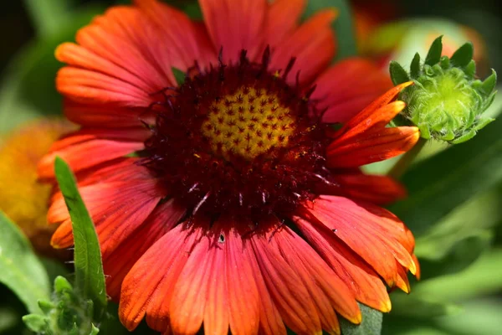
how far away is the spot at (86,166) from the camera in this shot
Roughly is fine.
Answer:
0.18m.
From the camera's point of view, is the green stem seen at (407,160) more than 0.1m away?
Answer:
Yes.
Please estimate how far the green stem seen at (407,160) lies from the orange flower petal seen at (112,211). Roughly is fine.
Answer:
0.06m.
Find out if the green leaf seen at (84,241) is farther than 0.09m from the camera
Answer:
Yes.
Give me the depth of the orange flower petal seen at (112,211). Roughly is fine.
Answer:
0.17m.
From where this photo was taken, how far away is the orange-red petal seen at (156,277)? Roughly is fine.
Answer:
0.16m.
